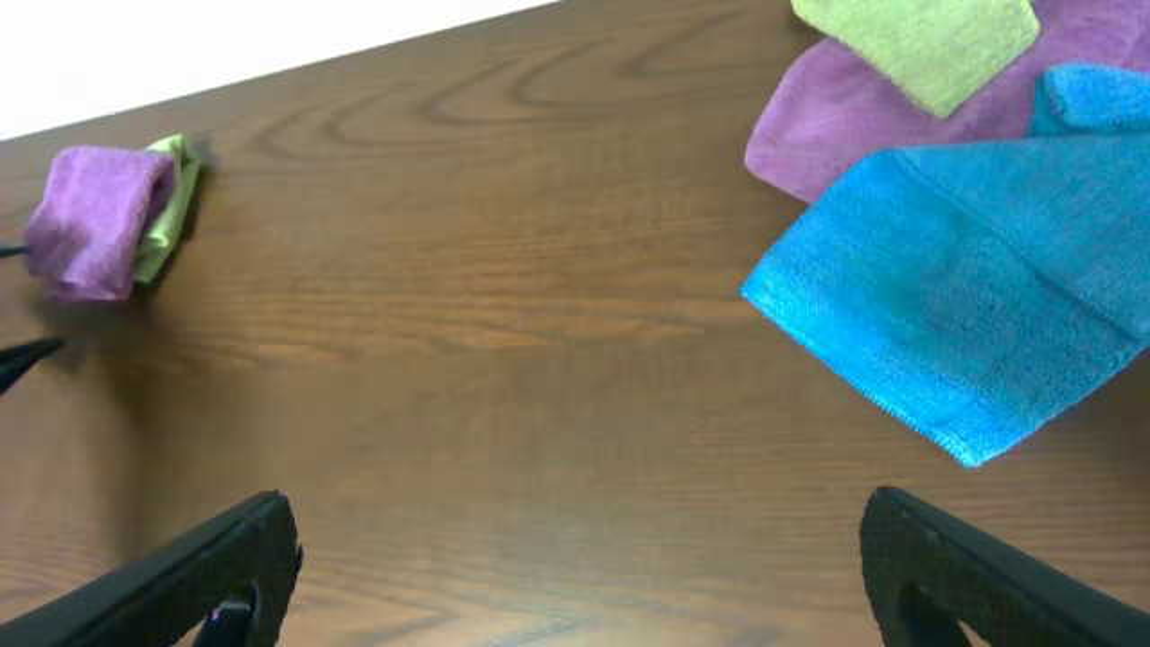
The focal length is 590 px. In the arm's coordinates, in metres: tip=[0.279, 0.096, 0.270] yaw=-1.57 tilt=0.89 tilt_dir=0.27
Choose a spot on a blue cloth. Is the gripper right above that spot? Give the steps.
Blue cloth: pixel (953, 279)
Where the gripper would land: (718, 567)
Gap right in the picture ≈ 0.150 m
Gap up in the picture ≈ 0.156 m
Picture right, in the arm's axes = (cos(yaw), sin(yaw)) = (cos(-1.57), sin(-1.57)) = (0.001, -1.000)
Picture up, in the arm's axes = (-sin(yaw), cos(yaw)) = (1.000, 0.001)
Move = gap right * picture right + gap up * picture up = 0.150 * (0.001, -1.000) + 0.156 * (1.000, 0.001) = (0.156, -0.150) m
Goal = tip + move = (0.279, 0.096) + (0.156, -0.150) = (0.435, -0.054) m
Distance to move = sqrt(0.156^2 + (-0.150)^2) = 0.216 m
Lined up (within 0.02 m)? 0.216 >= 0.02, so no
